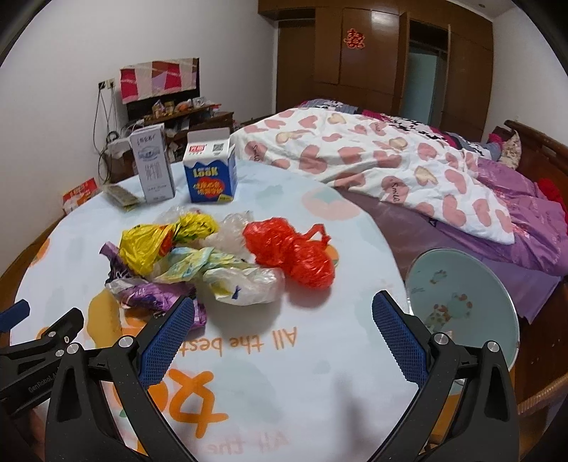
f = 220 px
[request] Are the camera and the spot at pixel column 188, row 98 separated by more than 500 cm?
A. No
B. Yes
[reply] A
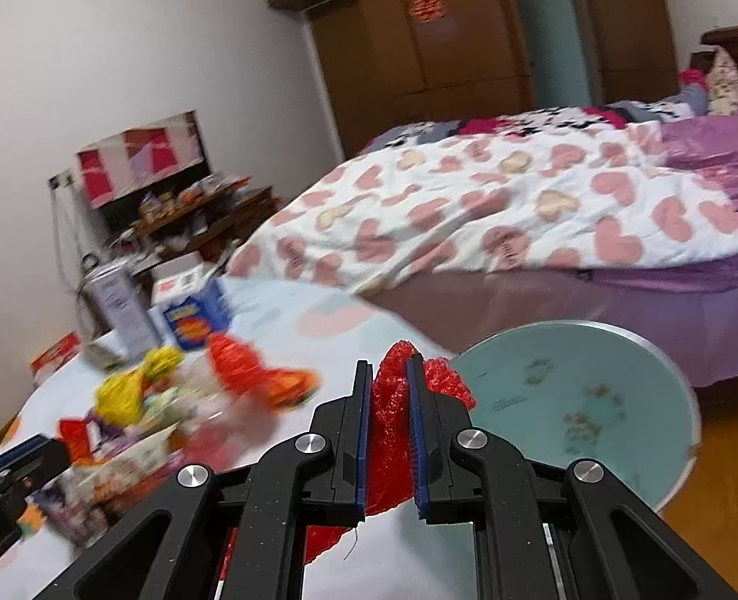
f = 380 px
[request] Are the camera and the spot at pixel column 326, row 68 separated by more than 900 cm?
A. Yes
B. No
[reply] B
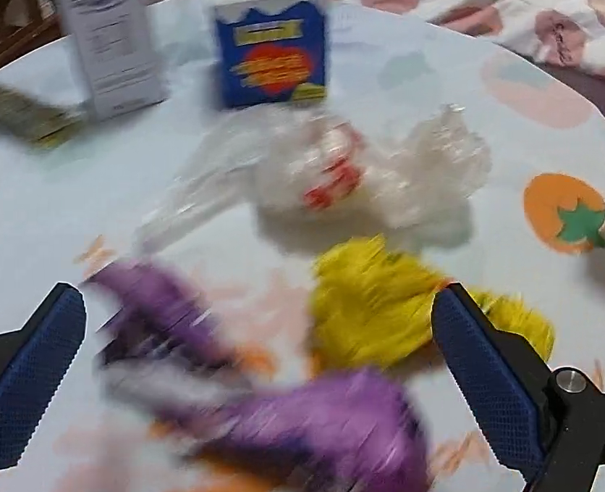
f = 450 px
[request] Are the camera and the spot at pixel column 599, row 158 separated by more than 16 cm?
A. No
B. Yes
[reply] B
